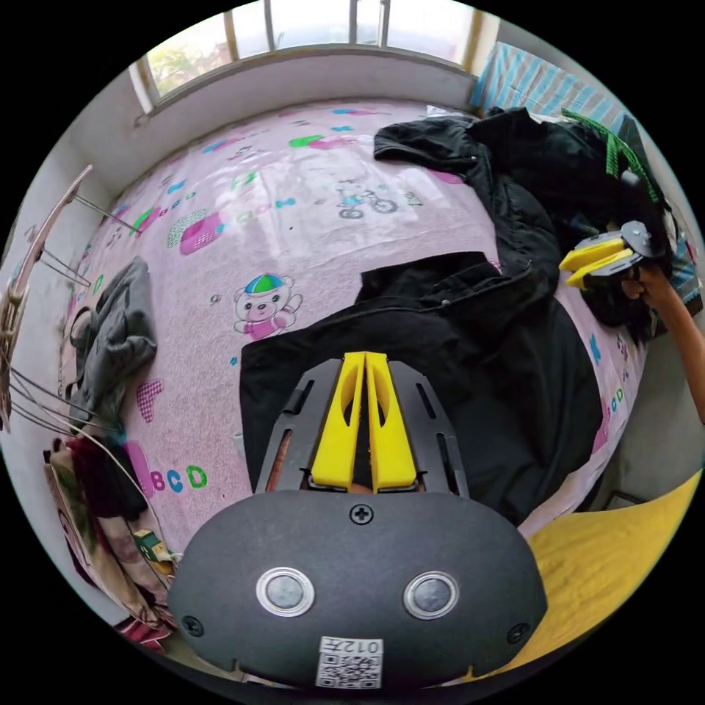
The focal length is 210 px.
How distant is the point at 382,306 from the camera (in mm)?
246

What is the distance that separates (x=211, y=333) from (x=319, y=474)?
335 mm

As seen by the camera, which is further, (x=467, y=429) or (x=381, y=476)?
(x=467, y=429)

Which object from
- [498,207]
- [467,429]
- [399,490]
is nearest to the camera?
[399,490]

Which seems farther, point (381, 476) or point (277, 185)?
point (277, 185)

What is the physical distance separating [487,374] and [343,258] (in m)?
0.288

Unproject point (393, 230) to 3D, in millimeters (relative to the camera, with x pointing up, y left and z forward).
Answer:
(240, -72, 345)

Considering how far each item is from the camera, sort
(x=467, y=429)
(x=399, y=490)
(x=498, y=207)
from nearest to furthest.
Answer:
1. (x=399, y=490)
2. (x=467, y=429)
3. (x=498, y=207)

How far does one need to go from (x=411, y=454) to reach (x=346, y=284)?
0.289 metres

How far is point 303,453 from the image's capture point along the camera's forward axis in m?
0.067

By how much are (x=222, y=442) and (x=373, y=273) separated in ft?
1.130

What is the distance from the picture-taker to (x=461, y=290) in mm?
267

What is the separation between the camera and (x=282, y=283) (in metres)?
0.312

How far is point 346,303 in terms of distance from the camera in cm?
30.5

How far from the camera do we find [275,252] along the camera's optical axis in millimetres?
328

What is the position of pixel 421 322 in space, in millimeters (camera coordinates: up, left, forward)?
(43, -78, 240)

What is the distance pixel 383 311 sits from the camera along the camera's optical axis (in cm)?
23.9

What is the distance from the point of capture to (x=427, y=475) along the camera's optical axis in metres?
0.061

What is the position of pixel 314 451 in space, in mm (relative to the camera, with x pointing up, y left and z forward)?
(-34, 15, 69)

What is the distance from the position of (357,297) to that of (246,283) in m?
0.195

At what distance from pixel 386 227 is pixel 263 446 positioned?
0.411m

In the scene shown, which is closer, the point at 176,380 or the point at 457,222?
the point at 176,380

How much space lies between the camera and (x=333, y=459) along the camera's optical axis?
0.067 m
